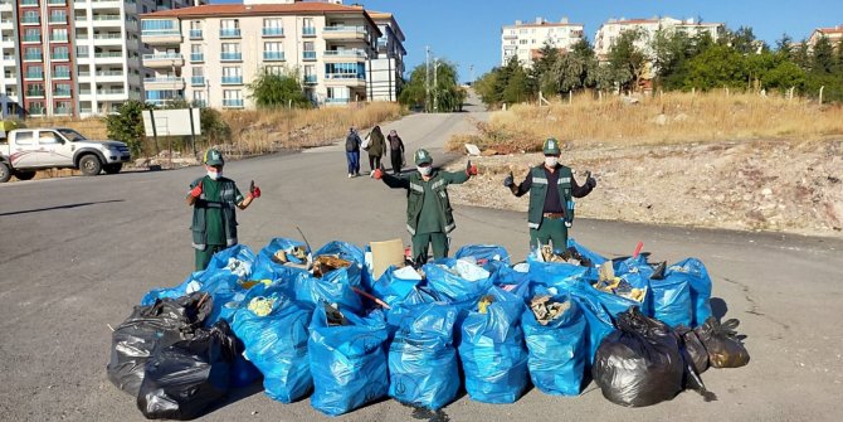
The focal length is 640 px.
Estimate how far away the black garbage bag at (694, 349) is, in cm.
490.2
